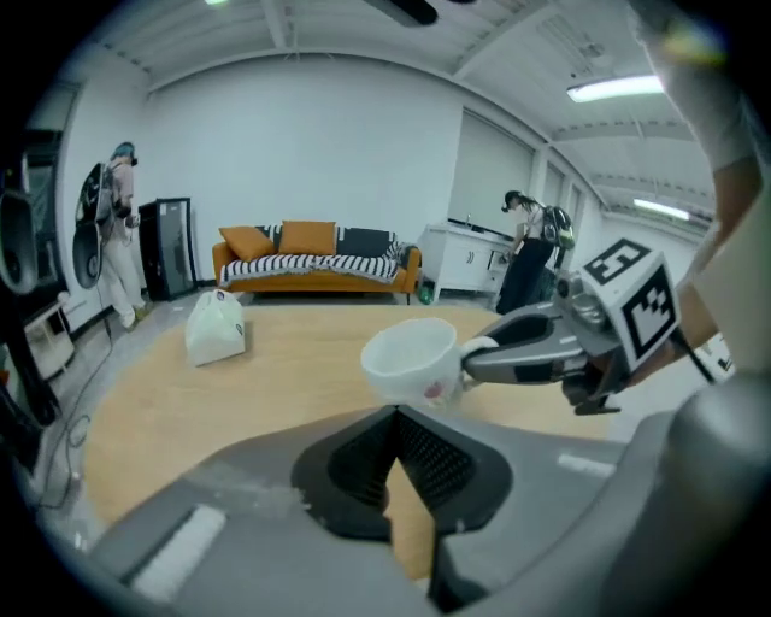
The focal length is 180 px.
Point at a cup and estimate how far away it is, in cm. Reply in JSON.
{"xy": [427, 369], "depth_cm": 14.4}
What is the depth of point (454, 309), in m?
0.577
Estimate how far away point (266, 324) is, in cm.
34.4
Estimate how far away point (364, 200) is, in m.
1.714
